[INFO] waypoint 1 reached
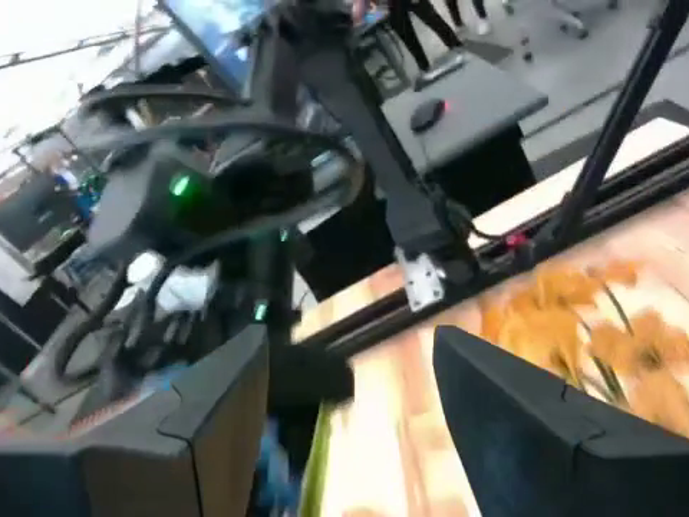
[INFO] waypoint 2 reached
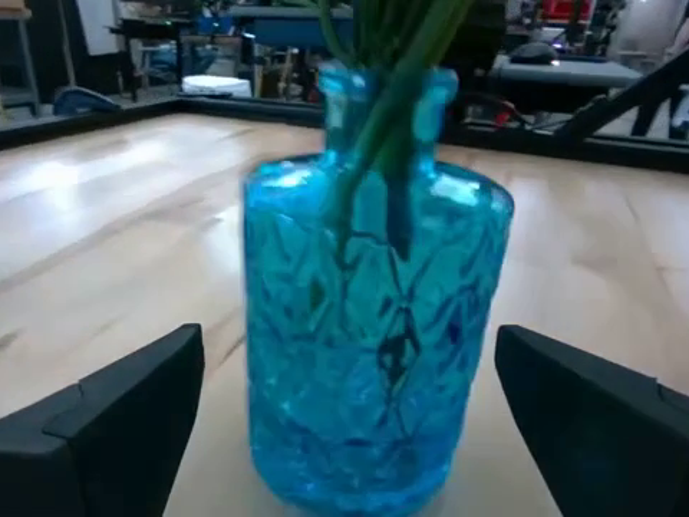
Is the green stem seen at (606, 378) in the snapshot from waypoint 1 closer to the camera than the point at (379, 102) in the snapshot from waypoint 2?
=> No
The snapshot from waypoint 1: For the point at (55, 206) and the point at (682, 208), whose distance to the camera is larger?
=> The point at (55, 206)
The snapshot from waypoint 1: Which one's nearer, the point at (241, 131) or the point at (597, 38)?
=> The point at (241, 131)
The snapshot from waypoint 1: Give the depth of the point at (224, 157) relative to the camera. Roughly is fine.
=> 0.28 m
